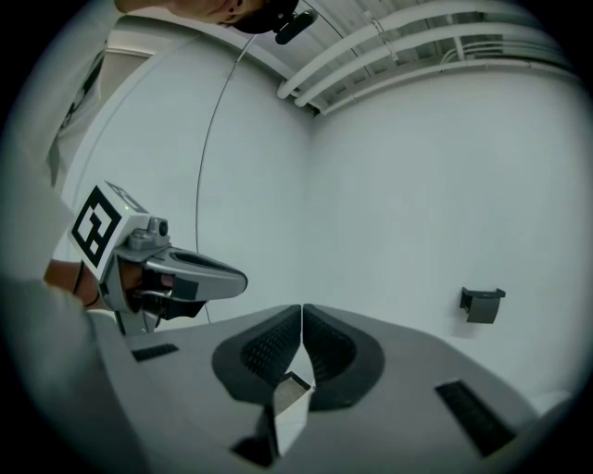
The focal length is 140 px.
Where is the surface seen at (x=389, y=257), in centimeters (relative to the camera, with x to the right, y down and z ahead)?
(47.4, 11.3, 65.3)

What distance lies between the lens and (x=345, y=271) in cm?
83.0

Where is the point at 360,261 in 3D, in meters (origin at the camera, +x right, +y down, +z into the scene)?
(0.359, 0.148, 0.766)

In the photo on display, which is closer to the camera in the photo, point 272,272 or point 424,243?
point 424,243

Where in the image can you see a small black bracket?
(482, 303)

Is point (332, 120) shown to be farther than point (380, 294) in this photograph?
Yes

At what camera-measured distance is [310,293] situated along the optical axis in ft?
3.26

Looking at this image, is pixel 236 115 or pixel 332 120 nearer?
pixel 236 115

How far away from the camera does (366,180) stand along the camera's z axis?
0.81 metres

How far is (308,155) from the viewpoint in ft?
3.94

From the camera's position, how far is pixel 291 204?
1.06 m

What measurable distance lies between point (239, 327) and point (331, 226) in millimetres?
940

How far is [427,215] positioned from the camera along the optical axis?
1.761 ft

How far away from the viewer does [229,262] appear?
0.73 metres

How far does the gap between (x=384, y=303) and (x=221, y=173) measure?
1.14 m

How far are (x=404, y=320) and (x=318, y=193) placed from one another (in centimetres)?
102.6

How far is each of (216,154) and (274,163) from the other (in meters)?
0.41

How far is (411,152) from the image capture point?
605 millimetres
